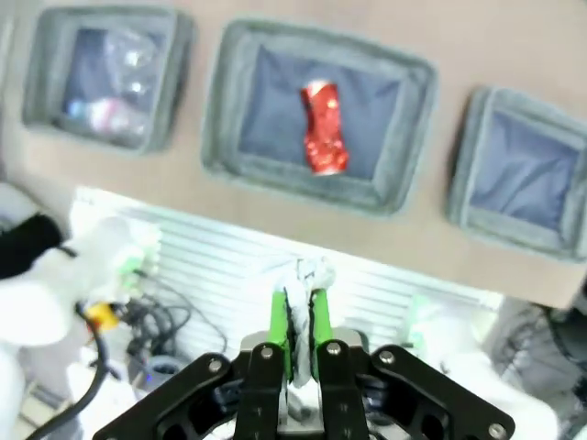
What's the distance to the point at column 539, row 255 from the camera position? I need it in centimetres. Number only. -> 41.3
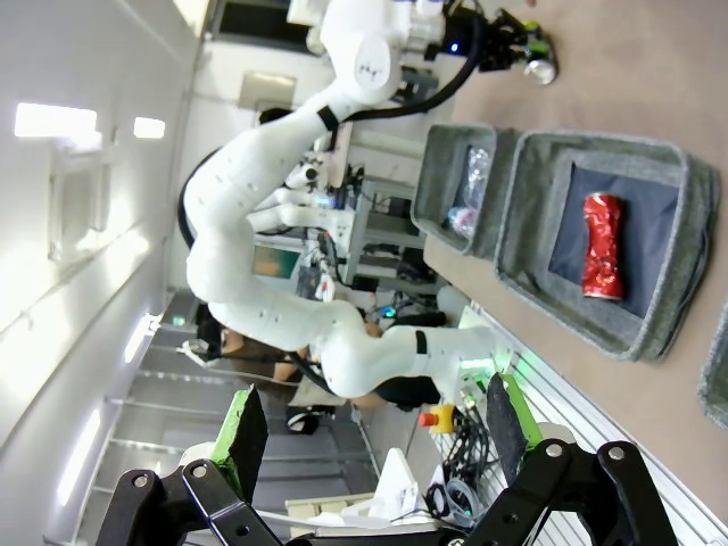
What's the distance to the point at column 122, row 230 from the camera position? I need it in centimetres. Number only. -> 316.8
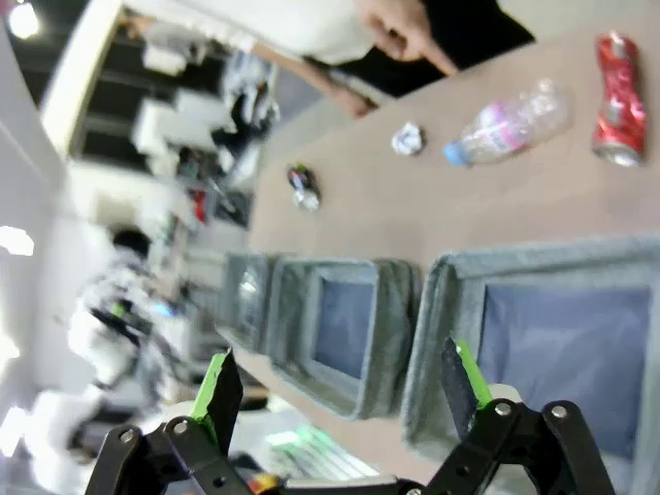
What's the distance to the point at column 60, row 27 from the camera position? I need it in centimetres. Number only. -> 351.2
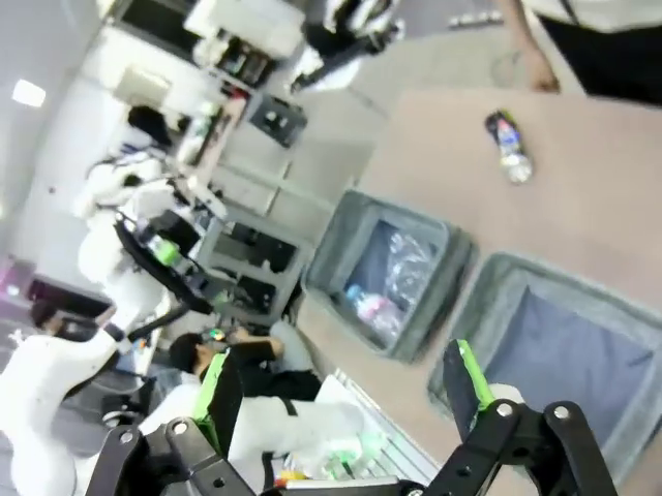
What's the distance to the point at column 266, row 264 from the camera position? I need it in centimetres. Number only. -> 236.7
